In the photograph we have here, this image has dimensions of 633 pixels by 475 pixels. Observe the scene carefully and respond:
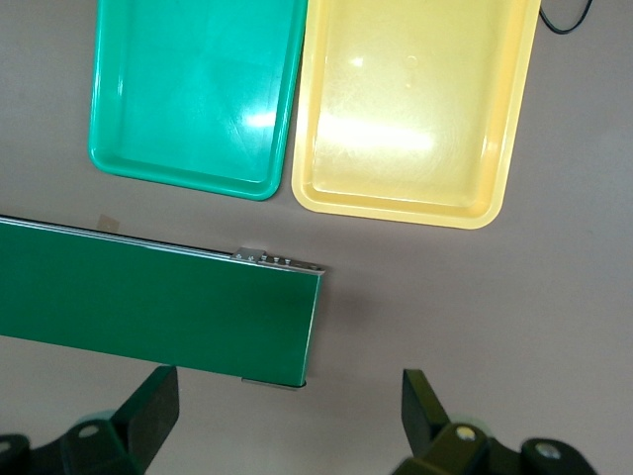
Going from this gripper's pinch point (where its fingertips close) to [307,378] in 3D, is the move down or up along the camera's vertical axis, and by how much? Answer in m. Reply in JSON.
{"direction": "down", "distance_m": 0.143}

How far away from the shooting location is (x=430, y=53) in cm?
47.1

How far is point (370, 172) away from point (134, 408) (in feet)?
1.40

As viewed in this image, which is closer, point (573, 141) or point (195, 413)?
point (573, 141)

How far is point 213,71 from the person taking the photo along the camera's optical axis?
1.609ft

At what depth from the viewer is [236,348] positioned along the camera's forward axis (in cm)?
48.1

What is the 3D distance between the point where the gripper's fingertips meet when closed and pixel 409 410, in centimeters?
5.2

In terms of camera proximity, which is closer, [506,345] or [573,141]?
[573,141]

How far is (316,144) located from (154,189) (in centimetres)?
22.8

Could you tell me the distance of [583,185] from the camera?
49.2 centimetres

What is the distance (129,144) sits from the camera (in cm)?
51.2

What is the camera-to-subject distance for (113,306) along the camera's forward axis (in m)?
0.48

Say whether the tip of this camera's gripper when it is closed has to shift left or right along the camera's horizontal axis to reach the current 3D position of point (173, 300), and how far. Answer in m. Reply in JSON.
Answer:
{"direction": "left", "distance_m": 0.170}

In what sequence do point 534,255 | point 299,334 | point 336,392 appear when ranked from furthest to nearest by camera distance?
point 336,392, point 534,255, point 299,334

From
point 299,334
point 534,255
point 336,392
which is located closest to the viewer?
point 299,334

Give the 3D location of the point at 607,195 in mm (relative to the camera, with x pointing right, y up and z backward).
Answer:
(375, 57, -493)

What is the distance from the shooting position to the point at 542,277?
1.690ft

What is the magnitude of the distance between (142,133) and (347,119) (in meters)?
0.27

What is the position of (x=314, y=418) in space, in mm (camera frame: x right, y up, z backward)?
(-8, -267, -569)

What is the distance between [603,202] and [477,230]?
0.543ft

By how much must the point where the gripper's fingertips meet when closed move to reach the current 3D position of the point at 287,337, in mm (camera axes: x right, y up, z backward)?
(-29, -63, -313)

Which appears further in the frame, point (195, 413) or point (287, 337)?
point (195, 413)

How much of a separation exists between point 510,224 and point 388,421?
33.2 cm

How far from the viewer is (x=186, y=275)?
0.47 meters

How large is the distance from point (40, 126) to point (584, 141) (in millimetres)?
716

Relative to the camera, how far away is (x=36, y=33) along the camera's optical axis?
493mm

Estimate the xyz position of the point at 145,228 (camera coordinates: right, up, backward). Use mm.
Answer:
(-241, 16, -531)
